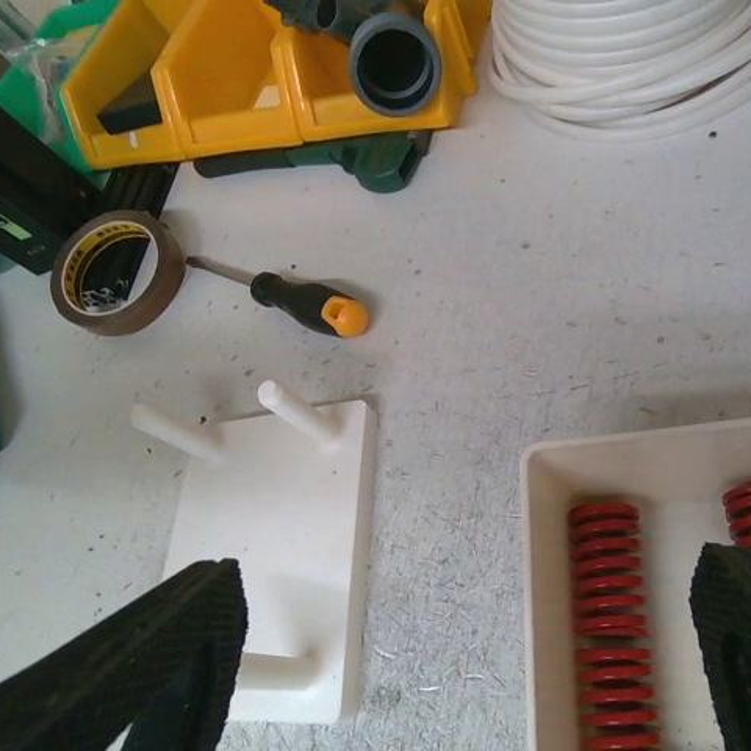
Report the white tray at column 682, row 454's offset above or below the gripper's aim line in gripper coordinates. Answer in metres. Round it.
Down 0.06 metres

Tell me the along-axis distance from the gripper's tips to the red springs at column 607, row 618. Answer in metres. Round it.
0.09 metres

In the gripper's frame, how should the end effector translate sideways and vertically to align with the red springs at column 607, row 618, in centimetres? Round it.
Right 6 centimetres / down 11 centimetres

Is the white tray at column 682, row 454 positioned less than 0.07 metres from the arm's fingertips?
No

